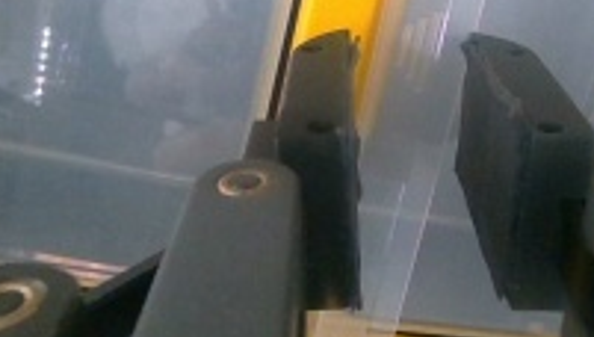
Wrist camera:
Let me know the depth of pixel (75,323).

The depth is 6.6 centimetres.

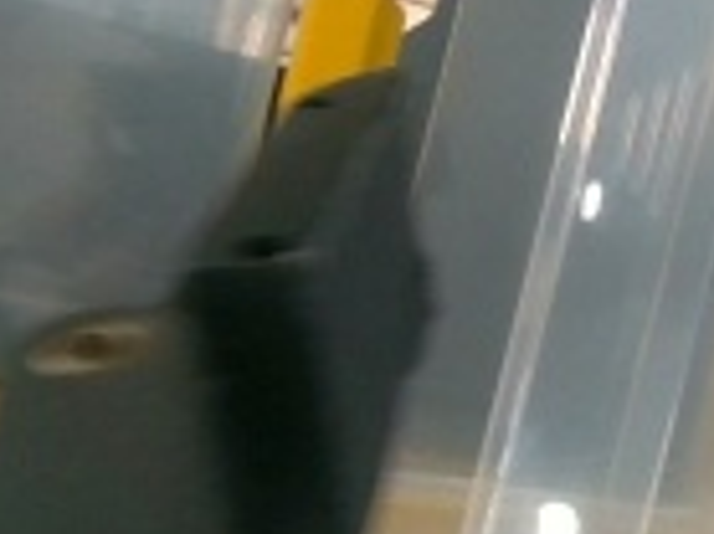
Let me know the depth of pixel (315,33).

The depth is 19.2 centimetres.

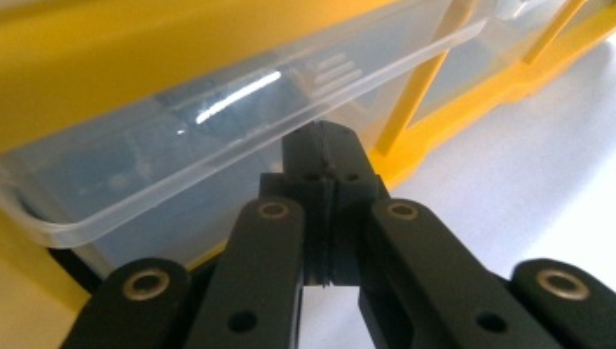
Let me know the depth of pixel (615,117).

The depth is 25.0 centimetres.

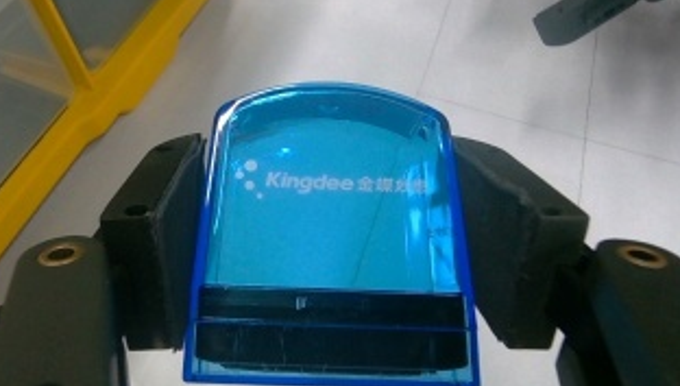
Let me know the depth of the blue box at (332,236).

The depth is 8.3 centimetres.

